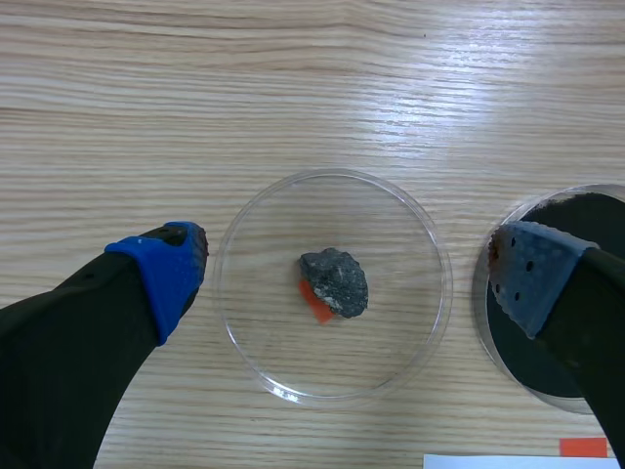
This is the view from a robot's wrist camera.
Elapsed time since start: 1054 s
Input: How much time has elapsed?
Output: 1054 s
Input: Distance from the grey stone @ (335,281) to the stone dish @ (430,234)?
Output: 4.5 cm
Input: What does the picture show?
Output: A gripper with blue fingertips is over a wooden surface, with a dark rock in a clear round dish and another dish holding something black.
Input: Taking depth into account, what's the distance between the spot at (264,428) and the powder dish @ (533,366)?
Output: 11.2 cm
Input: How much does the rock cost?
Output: Can't tell from the photo.
Input: which one is more distant the stone dish @ (430,234) or the spot at (100,275)
Output: The stone dish @ (430,234)
Input: Estimate the camera's range to the spot at (470,395).
Output: 15.7 cm
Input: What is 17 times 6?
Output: 102
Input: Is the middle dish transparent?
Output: Yes, it's clear.
